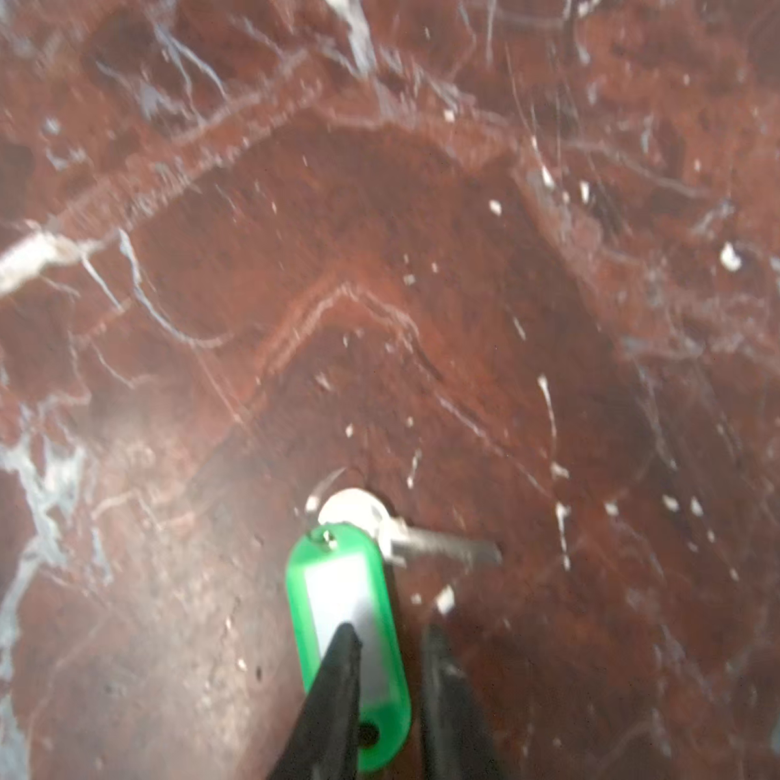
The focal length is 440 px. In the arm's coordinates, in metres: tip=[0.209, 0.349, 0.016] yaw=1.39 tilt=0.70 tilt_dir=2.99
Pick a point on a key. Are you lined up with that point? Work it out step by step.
Key: pixel (354, 505)
Going straight down, the gripper lands at: (379, 640)
Offset right in the picture ≈ -0.006 m
Offset up in the picture ≈ 0.027 m
Picture right, in the arm's axes = (cos(yaw), sin(yaw)) = (cos(1.39), sin(1.39)) = (0.180, 0.984)
Picture up, in the arm's axes = (-sin(yaw), cos(yaw)) = (-0.984, 0.180)
Move = offset right × picture right + offset up × picture up = -0.006 × (0.180, 0.984) + 0.027 × (-0.984, 0.180) = (-0.028, -0.001) m
New position = tip + move = (0.209, 0.349) + (-0.028, -0.001) = (0.181, 0.348) m
Length of the move = √((-0.028)² + (-0.001)²) = 0.028 m
Lined up (within 0.02 m)? 0.028 ≥ 0.02, so no
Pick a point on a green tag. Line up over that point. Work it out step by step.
Green tag: pixel (337, 580)
Going straight down, the gripper lands at: (379, 640)
Offset right in the picture ≈ -0.009 m
Offset up in the picture ≈ 0.012 m
Picture right, in the arm's axes = (cos(yaw), sin(yaw)) = (cos(1.39), sin(1.39)) = (0.180, 0.984)
Picture up, in the arm's axes = (-sin(yaw), cos(yaw)) = (-0.984, 0.180)
Move = offset right × picture right + offset up × picture up = -0.009 × (0.180, 0.984) + 0.012 × (-0.984, 0.180) = (-0.013, -0.007) m
New position = tip + move = (0.209, 0.349) + (-0.013, -0.007) = (0.196, 0.342) m
Length of the move = √((-0.013)² + (-0.007)²) = 0.015 m
Already lined up (within 0.02 m)? 0.015 < 0.02, so yes
